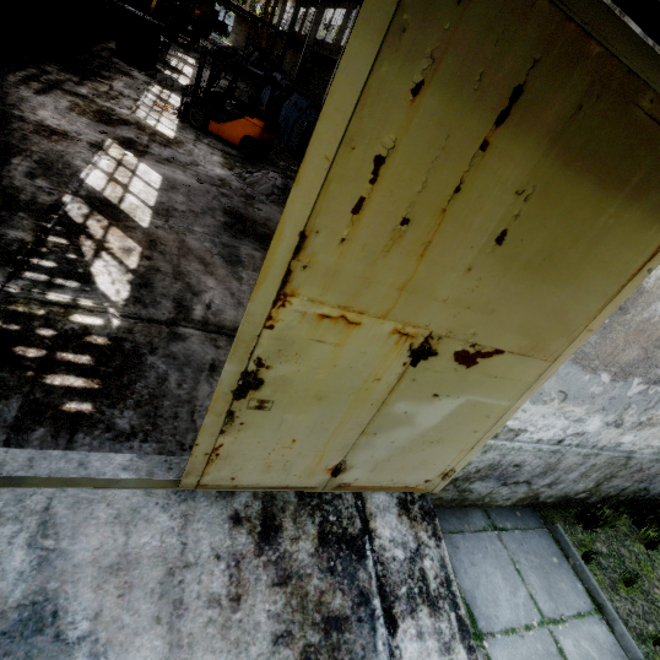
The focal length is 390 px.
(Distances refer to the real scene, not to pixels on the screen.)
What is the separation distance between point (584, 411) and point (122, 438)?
15.2ft

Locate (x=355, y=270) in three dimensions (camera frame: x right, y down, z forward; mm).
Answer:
(153, -360, 2360)

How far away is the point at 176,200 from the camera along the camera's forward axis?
7.78 m

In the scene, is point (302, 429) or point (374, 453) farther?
point (374, 453)

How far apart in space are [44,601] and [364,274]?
2941 millimetres

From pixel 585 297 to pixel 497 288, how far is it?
2.78 feet

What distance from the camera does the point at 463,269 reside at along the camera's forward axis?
2.54 m

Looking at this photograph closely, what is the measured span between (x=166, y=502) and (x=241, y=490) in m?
0.62

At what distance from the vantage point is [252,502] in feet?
11.7

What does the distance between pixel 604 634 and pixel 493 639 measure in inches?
65.7

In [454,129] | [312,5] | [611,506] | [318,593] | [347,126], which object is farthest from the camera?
[312,5]

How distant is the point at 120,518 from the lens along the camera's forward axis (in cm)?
304

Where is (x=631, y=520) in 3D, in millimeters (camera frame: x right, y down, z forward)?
(4966, 3140, 6421)

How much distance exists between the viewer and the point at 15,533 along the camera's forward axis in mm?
2727

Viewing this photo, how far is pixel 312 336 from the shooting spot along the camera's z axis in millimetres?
2610

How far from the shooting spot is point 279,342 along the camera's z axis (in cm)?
258

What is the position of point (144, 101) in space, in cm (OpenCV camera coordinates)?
(-596, -735, 1263)

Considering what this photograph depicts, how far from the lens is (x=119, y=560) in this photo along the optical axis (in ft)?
9.46

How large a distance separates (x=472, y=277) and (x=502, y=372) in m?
1.16

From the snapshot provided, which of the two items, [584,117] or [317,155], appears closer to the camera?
[317,155]

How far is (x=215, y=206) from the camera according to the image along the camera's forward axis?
8.36 meters

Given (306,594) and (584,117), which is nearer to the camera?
(584,117)

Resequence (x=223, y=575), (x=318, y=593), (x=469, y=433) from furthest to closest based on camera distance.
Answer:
(x=469, y=433) > (x=318, y=593) > (x=223, y=575)
